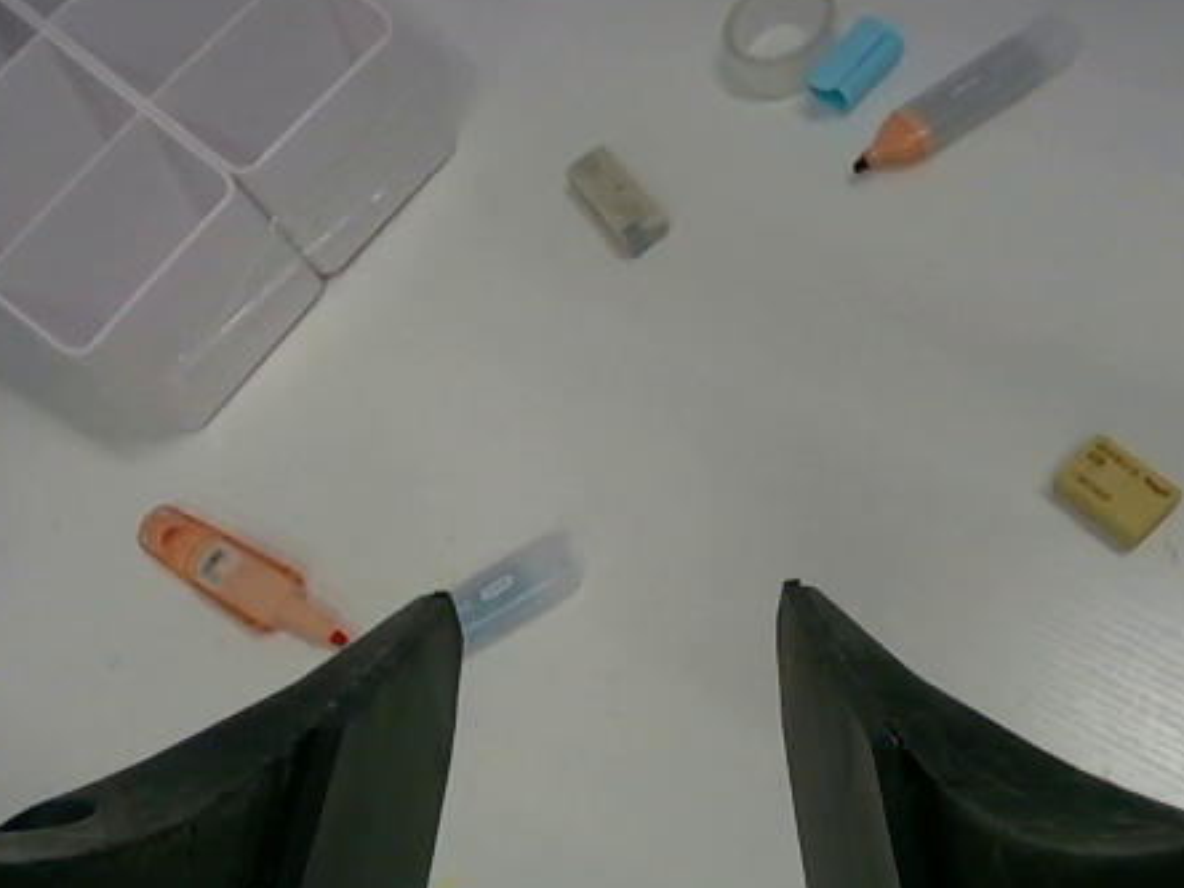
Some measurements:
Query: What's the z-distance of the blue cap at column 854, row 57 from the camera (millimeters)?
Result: That's 428 mm.
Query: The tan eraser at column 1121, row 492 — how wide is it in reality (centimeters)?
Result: Probably around 3.4 cm.
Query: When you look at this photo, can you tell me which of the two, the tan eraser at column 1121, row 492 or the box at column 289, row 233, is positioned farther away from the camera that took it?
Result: My answer is the box.
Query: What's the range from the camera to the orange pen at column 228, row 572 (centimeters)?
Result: Its depth is about 40.6 cm.
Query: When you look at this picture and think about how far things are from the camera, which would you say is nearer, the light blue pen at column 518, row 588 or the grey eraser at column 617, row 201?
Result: Pretty sure it's the light blue pen.
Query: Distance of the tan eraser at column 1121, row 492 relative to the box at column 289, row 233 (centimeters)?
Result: It's about 33.9 cm.
